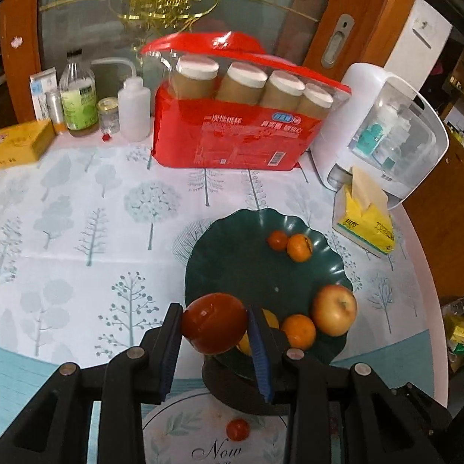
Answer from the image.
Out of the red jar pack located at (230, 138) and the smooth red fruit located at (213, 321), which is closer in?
The smooth red fruit.

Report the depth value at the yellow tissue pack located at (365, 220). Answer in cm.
33.9 centimeters.

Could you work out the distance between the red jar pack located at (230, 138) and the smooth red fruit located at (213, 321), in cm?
30.4 centimeters.

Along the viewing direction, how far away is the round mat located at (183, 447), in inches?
7.4 inches.

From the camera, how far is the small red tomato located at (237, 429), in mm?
192 millimeters.

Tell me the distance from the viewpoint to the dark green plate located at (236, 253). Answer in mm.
311 millimeters.

